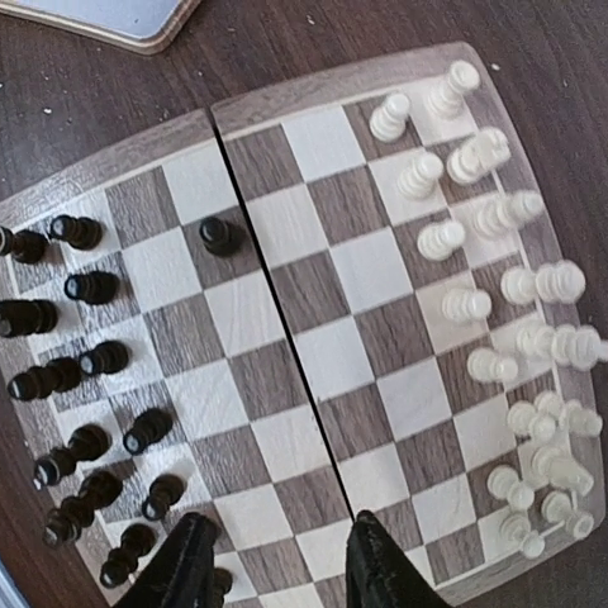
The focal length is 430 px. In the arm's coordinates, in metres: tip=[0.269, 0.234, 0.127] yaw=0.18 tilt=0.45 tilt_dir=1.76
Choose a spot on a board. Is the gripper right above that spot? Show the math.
Board: at (285, 443)
Going straight down, the gripper lands at: (278, 433)
Error right in the image: about 0.003 m
Error up in the image: about -0.005 m
Image right, in the arm's axes = (cos(yaw), sin(yaw)) = (cos(0.18), sin(0.18)) = (0.984, 0.179)
Image up, in the arm's axes = (-sin(yaw), cos(yaw)) = (-0.179, 0.984)
Move = error right * image right + error up * image up = 0.003 * (0.984, 0.179) + (-0.005) * (-0.179, 0.984) = (0.004, -0.004) m
Target = tip + move = (0.269, 0.234) + (0.004, -0.004) = (0.273, 0.230) m
Distance to move = sqrt(0.004^2 + (-0.004)^2) = 0.006 m
Lined up (within 0.02 m)? 0.006 < 0.02, so yes
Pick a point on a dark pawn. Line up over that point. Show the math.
Dark pawn: at (89, 442)
Going straight down, the gripper lands at: (278, 433)
Error right in the image: about -0.084 m
Error up in the image: about -0.004 m
Image right, in the arm's axes = (cos(yaw), sin(yaw)) = (cos(0.18), sin(0.18)) = (0.984, 0.179)
Image up, in the arm's axes = (-sin(yaw), cos(yaw)) = (-0.179, 0.984)
Move = error right * image right + error up * image up = -0.084 * (0.984, 0.179) + (-0.004) * (-0.179, 0.984) = (-0.082, -0.019) m
Target = tip + move = (0.269, 0.234) + (-0.082, -0.019) = (0.187, 0.215) m
Distance to move = sqrt((-0.082)^2 + (-0.019)^2) = 0.084 m
Lined up already (within 0.02 m)? 0.084 >= 0.02, so no
